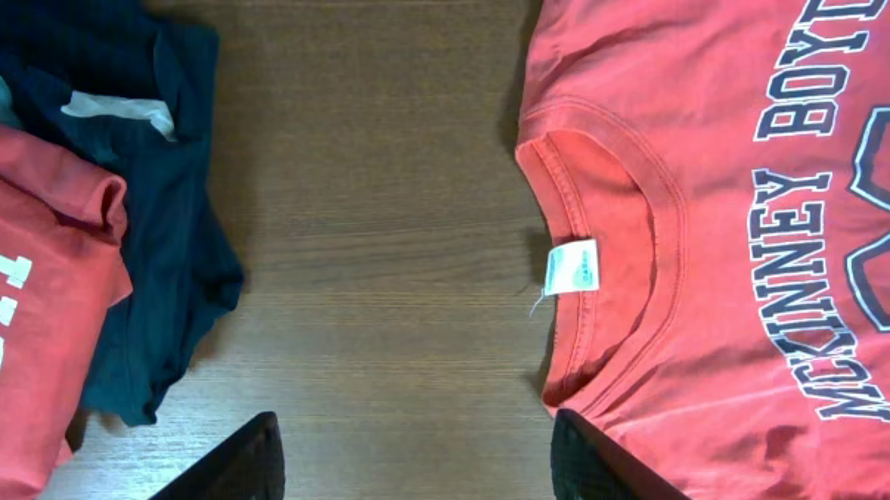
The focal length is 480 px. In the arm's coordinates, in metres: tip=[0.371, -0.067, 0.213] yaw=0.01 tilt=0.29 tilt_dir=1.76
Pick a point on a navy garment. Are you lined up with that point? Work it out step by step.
Navy garment: at (62, 46)
Where the gripper would land: (437, 261)
Offset right in the picture ≈ -0.216 m
Offset up in the picture ≈ 0.124 m
Picture right, in the arm's axes = (cos(yaw), sin(yaw)) = (cos(0.01), sin(0.01)) = (1.000, 0.010)
Picture up, in the arm's axes = (-sin(yaw), cos(yaw)) = (-0.010, 1.000)
Move = offset right * picture right + offset up * picture up = -0.216 * (1.000, 0.010) + 0.124 * (-0.010, 1.000) = (-0.217, 0.122) m
Goal = tip + move = (0.371, -0.067) + (-0.217, 0.122) = (0.154, 0.055) m
Distance to move = sqrt((-0.217)^2 + 0.122^2) = 0.249 m
Lined up (within 0.02 m)? 0.249 >= 0.02, so no
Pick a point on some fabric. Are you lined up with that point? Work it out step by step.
Fabric: at (37, 219)
Where the gripper would land: (437, 261)
Offset right in the picture ≈ -0.191 m
Offset up in the picture ≈ 0.031 m
Picture right, in the arm's axes = (cos(yaw), sin(yaw)) = (cos(0.01), sin(0.01)) = (1.000, 0.010)
Picture up, in the arm's axes = (-sin(yaw), cos(yaw)) = (-0.010, 1.000)
Move = offset right * picture right + offset up * picture up = -0.191 * (1.000, 0.010) + 0.031 * (-0.010, 1.000) = (-0.191, 0.029) m
Goal = tip + move = (0.371, -0.067) + (-0.191, 0.029) = (0.180, -0.038) m
Distance to move = sqrt((-0.191)^2 + 0.029^2) = 0.193 m
Lined up (within 0.02 m)? 0.193 >= 0.02, so no
